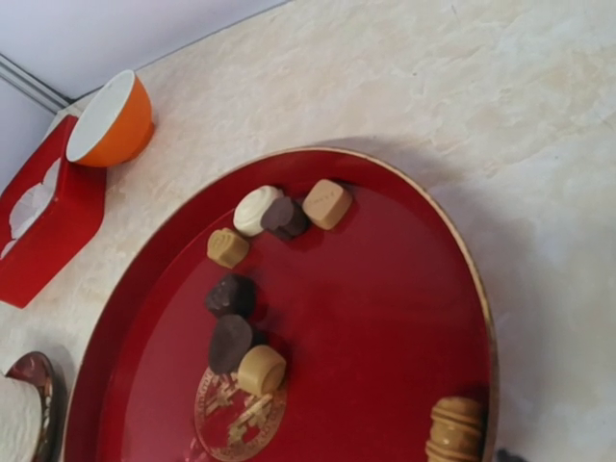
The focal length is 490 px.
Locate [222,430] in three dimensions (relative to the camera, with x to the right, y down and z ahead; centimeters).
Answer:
(-4.5, 11.1, 26.0)

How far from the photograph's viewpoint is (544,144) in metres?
0.222

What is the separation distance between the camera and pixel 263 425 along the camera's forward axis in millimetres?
245

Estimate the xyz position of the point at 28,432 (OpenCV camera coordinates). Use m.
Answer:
(-0.228, 0.167, 0.359)

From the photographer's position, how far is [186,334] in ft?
1.046

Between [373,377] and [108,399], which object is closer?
[373,377]

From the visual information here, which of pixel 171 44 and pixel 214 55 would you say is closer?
pixel 214 55

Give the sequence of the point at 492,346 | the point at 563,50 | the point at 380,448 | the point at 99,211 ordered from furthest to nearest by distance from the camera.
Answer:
the point at 99,211 > the point at 563,50 > the point at 380,448 > the point at 492,346

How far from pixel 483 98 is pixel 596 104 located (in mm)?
63

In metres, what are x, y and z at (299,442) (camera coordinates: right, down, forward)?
(-0.002, 0.103, 0.228)

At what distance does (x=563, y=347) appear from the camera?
0.177m

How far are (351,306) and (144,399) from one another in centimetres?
16.7

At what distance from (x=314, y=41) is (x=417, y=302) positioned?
0.262 metres

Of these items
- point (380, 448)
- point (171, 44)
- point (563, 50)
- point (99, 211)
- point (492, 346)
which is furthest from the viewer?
point (171, 44)

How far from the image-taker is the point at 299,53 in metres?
0.403

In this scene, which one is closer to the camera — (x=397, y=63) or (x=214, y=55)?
(x=397, y=63)

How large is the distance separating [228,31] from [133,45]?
0.741ft

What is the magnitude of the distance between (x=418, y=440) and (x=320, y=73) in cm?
27.6

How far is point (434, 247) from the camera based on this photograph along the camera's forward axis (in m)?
0.232

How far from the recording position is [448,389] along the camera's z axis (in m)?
0.196

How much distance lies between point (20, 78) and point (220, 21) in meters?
0.513

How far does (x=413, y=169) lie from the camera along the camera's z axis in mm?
267

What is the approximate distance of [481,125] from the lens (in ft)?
0.826
